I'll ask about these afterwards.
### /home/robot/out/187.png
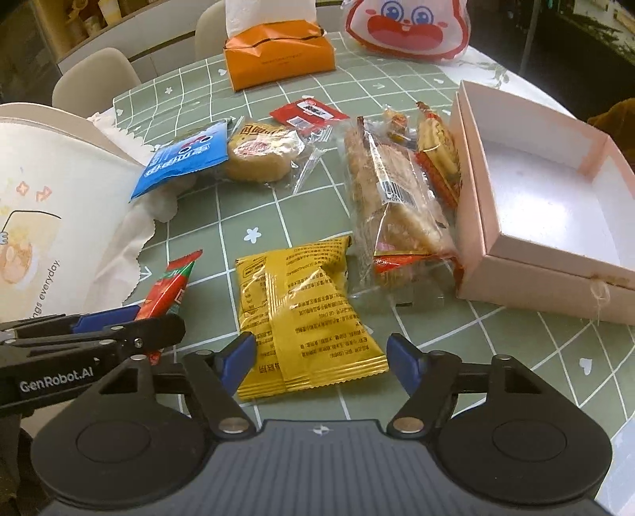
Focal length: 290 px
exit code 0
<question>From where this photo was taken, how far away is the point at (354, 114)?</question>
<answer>307 mm</answer>
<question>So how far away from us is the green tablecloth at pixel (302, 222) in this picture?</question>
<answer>233 mm</answer>
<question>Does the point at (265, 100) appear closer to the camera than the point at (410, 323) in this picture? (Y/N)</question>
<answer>N</answer>
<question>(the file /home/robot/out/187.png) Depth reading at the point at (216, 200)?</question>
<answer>255 mm</answer>
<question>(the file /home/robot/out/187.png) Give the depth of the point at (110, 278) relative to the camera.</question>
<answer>213 mm</answer>
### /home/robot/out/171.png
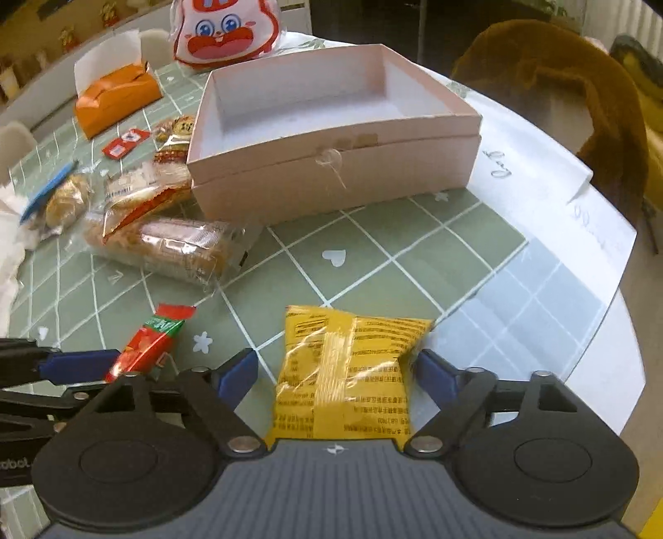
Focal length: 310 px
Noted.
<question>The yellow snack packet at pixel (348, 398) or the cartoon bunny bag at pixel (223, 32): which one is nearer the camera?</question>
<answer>The yellow snack packet</answer>
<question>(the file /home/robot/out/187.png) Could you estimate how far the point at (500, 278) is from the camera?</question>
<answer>155 mm</answer>
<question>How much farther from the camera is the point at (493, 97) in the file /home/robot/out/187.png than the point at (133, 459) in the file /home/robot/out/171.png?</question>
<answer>177 mm</answer>
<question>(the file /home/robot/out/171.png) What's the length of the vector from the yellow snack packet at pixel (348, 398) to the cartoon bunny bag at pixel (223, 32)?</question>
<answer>595 mm</answer>
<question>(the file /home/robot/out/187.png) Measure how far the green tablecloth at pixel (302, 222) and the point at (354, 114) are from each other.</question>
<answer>168 mm</answer>
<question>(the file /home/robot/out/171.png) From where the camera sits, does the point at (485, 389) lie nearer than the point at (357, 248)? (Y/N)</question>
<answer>Y</answer>
